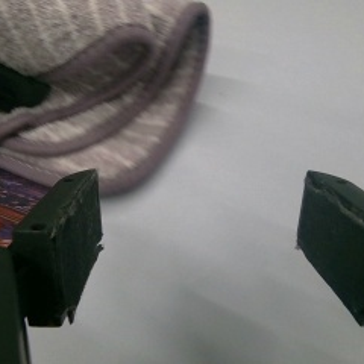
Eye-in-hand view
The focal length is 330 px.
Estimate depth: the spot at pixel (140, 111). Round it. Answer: around 0.19 m
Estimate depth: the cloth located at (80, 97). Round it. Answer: around 0.18 m
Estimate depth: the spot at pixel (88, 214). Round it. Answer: around 0.09 m
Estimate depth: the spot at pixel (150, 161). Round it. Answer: around 0.17 m
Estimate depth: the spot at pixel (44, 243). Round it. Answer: around 0.07 m
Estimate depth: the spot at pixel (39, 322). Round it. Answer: around 0.07 m
